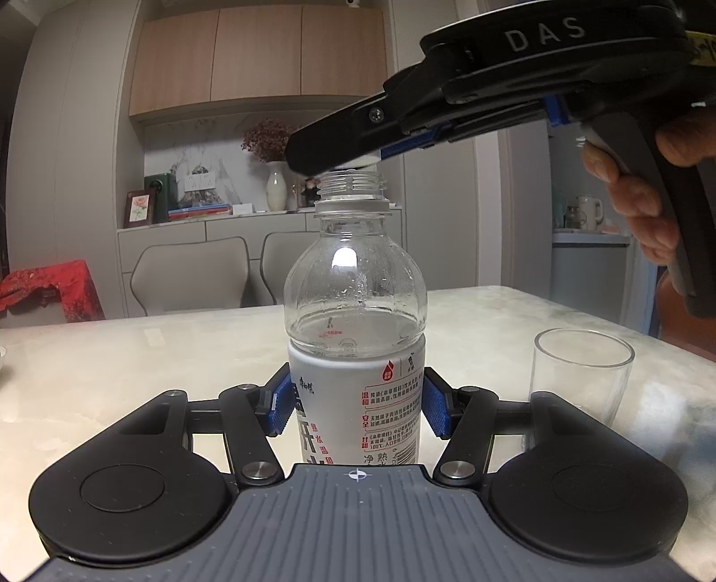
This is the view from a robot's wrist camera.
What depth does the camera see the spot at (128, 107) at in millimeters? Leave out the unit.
1134

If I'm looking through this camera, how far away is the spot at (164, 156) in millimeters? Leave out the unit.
1459

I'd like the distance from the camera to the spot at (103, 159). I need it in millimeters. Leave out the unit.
1078

